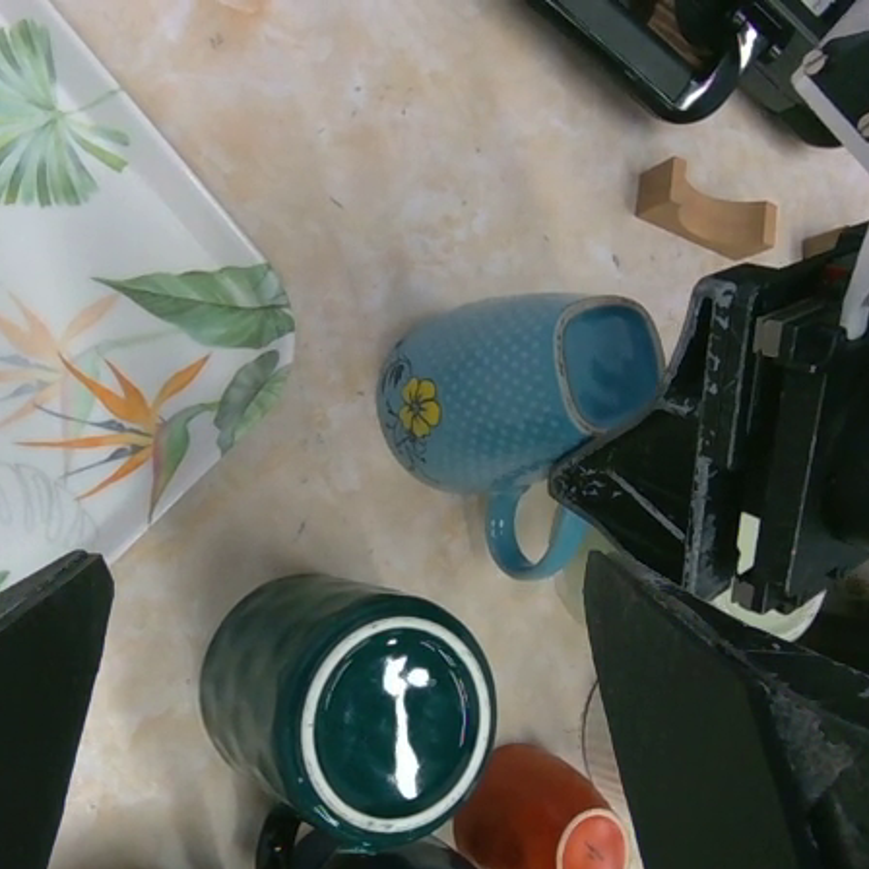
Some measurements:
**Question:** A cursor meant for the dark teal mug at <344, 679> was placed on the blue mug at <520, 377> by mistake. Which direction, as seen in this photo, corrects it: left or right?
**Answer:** left

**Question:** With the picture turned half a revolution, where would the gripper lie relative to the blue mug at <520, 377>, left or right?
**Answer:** right

